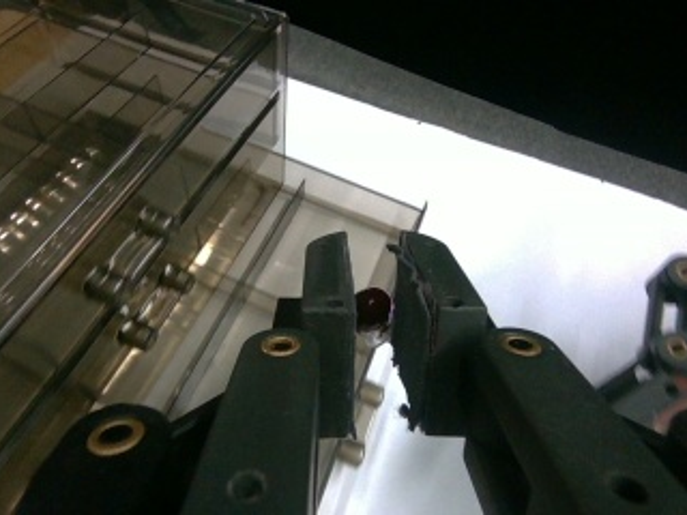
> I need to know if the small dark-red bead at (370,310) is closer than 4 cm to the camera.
Nope.
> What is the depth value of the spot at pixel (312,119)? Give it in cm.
30.9 cm.
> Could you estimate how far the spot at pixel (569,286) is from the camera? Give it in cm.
25.9 cm.
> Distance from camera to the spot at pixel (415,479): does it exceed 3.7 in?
Yep.
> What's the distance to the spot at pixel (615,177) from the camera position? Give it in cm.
122.0 cm.
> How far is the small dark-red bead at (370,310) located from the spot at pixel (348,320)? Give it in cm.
1.7 cm.
